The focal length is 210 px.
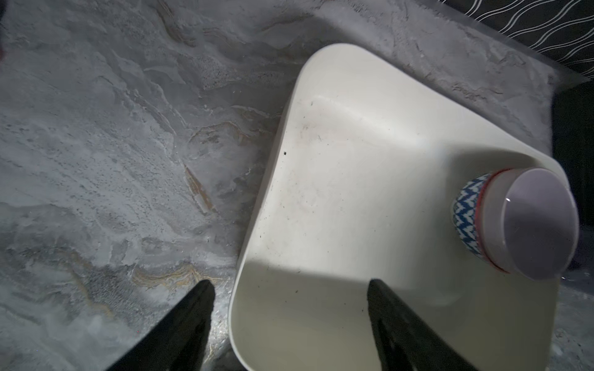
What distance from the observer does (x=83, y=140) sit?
18.8 centimetres

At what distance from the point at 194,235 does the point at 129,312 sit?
84mm

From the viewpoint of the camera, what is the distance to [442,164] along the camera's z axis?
0.977 feet

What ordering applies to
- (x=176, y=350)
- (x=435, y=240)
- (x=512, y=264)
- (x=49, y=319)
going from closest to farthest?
(x=176, y=350)
(x=49, y=319)
(x=512, y=264)
(x=435, y=240)

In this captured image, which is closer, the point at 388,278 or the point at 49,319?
the point at 49,319

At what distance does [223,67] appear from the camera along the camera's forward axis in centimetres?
22.2

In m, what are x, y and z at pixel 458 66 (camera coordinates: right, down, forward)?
(0.251, -0.152, 0.314)

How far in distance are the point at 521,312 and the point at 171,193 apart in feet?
1.45

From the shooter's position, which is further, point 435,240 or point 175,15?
point 435,240

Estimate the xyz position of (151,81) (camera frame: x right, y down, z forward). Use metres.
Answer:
(-0.138, -0.085, 0.203)

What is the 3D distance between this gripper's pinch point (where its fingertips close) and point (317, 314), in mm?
181

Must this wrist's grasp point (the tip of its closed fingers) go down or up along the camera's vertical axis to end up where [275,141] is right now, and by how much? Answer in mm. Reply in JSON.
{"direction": "up", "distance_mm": 84}

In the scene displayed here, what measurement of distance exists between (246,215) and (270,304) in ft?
0.32

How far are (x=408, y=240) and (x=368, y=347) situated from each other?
135 millimetres

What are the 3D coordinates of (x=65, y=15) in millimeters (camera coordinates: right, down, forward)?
(-204, -134, 186)

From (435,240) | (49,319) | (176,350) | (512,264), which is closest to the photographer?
(176,350)

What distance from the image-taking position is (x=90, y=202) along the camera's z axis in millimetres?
188

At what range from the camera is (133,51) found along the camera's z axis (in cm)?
20.0

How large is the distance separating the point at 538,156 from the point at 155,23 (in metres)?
0.44

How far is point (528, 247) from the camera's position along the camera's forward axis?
0.732 ft

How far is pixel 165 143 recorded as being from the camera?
205mm

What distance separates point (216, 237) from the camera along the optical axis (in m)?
0.22

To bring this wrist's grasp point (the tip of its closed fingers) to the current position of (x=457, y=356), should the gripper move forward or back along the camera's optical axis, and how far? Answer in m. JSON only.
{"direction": "back", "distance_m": 0.038}

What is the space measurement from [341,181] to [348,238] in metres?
0.07

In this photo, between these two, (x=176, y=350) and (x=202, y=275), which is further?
(x=202, y=275)

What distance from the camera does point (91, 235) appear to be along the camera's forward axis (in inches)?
7.38

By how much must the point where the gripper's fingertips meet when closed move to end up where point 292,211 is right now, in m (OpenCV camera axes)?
(0.001, -0.012, 0.142)
